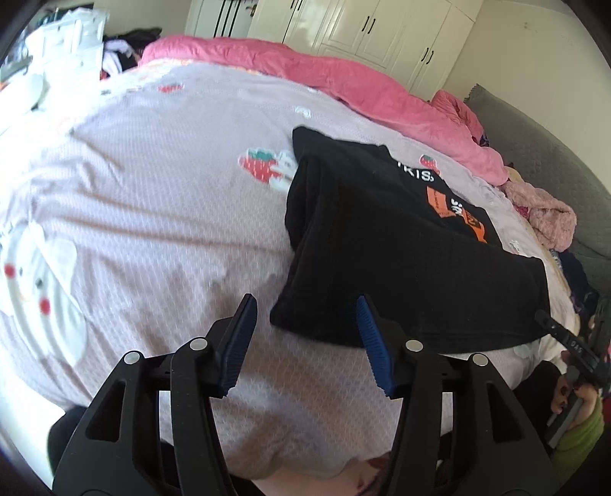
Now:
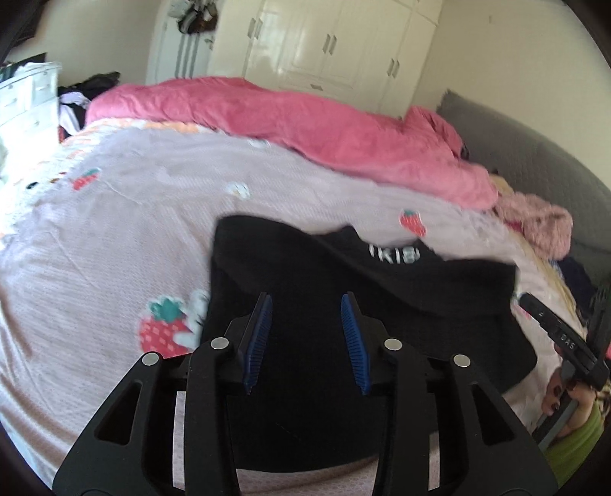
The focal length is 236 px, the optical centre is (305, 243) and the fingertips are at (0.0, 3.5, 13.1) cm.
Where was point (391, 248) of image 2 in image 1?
[414, 168]
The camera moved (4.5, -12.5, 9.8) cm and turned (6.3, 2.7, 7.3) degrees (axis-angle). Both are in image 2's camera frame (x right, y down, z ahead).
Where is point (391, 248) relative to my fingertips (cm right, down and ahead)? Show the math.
Same point in image 1: (414, 168)
Lens distortion: too large to triangulate
Depth: about 31.5 cm
Right of the camera: about 12.2 cm
Down from the camera: about 0.8 cm
From the fingertips = (right, down, depth) - fingertips = (12.2, 0.8, 31.5) - (0.0, 3.5, 13.1) = (12.2, -2.7, 18.4) cm
Between the fingers? no
